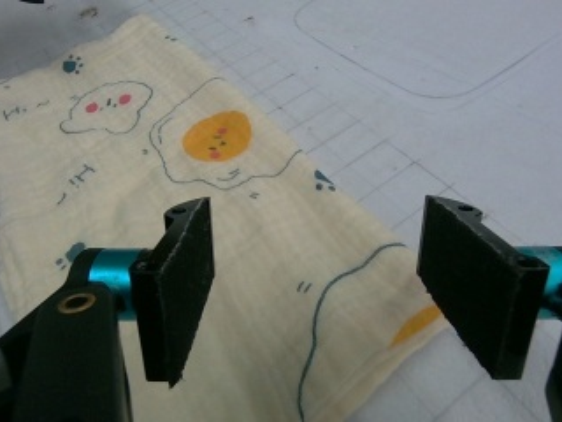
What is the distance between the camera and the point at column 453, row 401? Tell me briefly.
Measured from the camera, the point at column 453, row 401 is 4.7 in away.
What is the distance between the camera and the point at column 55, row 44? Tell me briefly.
Measured from the camera, the point at column 55, row 44 is 11.9 in away.
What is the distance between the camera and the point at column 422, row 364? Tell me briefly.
Measured from the camera, the point at column 422, row 364 is 5.0 in away.
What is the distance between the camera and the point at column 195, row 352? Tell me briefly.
Measured from the camera, the point at column 195, row 352 is 5.5 in away.
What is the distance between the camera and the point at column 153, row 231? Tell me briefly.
Measured from the camera, the point at column 153, row 231 is 6.9 in away.
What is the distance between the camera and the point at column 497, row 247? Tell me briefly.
Measured from the camera, the point at column 497, row 247 is 2.8 in away.
